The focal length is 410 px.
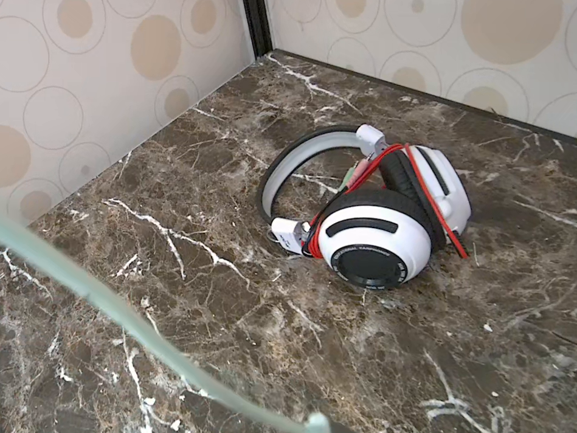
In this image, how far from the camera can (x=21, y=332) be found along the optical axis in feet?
1.549

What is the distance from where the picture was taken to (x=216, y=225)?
0.547 metres

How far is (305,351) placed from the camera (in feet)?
1.372

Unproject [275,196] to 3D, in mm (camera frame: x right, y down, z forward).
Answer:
(-22, -24, 564)

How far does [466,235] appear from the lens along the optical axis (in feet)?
1.590

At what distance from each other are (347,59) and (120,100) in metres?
0.408

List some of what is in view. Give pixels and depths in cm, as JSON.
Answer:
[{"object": "white-and-black headphones", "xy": [377, 241], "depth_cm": 38.9}]

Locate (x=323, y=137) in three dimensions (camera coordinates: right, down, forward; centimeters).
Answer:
(3.8, -9.4, 55.4)

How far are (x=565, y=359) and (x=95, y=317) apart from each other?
464 mm

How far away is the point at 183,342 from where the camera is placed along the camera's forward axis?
43.8 cm

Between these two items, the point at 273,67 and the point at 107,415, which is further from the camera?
the point at 273,67

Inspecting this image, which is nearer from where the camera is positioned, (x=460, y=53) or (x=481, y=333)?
(x=481, y=333)

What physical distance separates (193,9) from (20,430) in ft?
2.281

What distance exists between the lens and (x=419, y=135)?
598mm

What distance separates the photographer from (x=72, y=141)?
678 mm

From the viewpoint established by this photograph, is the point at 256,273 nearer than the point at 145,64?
Yes

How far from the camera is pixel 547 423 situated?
364 millimetres

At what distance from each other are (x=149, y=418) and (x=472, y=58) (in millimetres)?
577
